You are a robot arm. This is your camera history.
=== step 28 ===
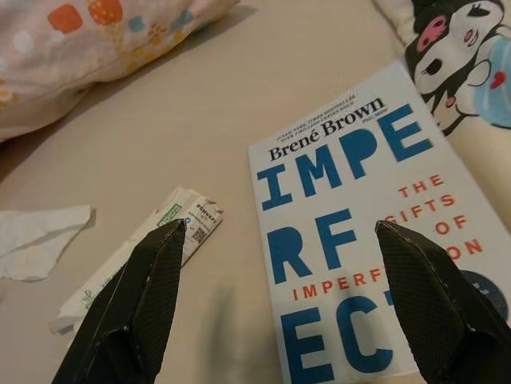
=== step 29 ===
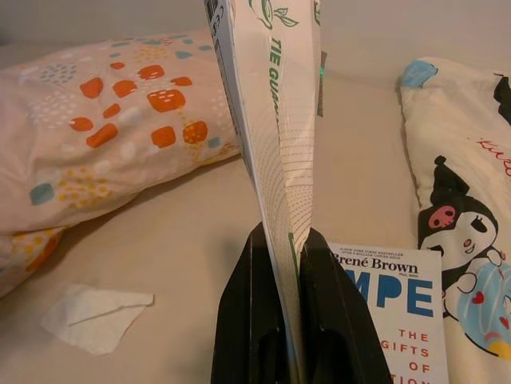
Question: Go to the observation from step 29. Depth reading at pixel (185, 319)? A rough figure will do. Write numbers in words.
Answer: Thirty-five centimetres

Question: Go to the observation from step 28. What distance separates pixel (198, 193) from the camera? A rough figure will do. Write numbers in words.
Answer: Twenty-eight centimetres

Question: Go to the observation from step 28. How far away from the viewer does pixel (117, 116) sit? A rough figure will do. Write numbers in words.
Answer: Thirty-seven centimetres

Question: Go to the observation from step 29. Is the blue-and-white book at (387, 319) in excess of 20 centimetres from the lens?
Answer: Yep

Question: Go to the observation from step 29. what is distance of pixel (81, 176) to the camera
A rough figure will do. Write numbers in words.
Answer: Thirty-seven centimetres

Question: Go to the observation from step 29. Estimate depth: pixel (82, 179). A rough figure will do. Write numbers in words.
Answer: Thirty-seven centimetres

